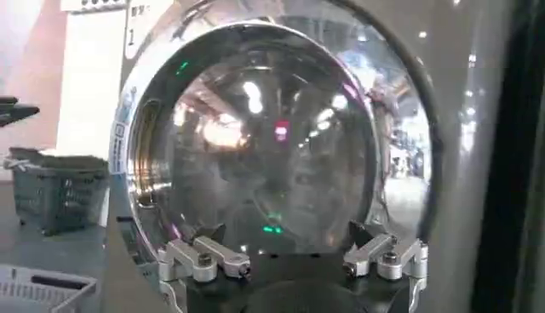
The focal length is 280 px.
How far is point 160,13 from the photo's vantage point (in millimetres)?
510

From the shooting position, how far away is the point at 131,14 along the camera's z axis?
51.9 centimetres

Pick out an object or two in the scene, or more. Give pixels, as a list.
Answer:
- door glass (264, 145)
